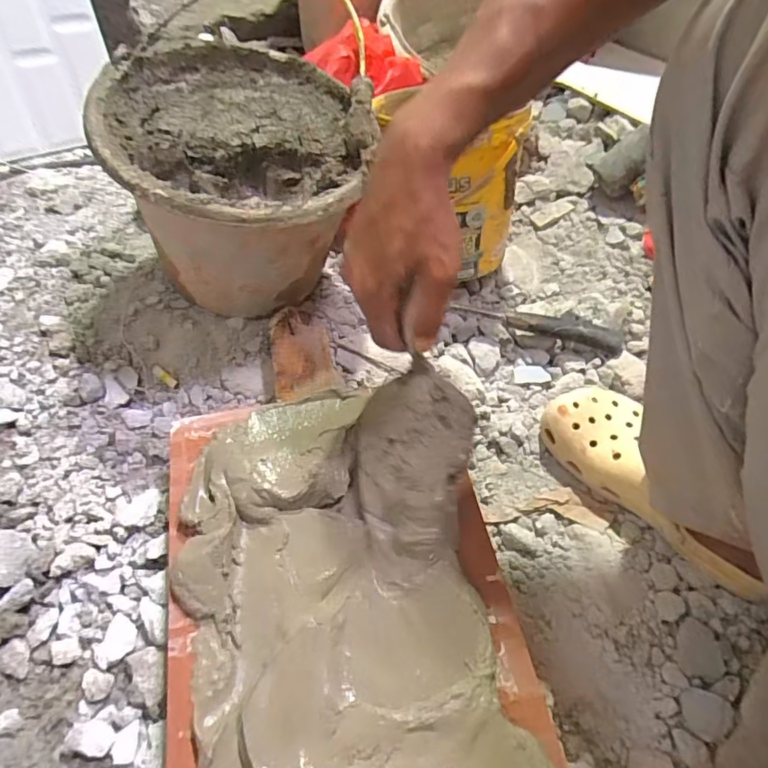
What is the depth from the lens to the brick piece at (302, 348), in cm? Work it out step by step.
Opposite edges: (291, 307), (291, 401)
True span across the view ~ 10.0 cm
Apparent span = 401 - 307 = 94 px
Focal length ~ 520 px
Distance = focal length * true span / apparent span = 520 * 10.0 / 94 = 55.3 cm
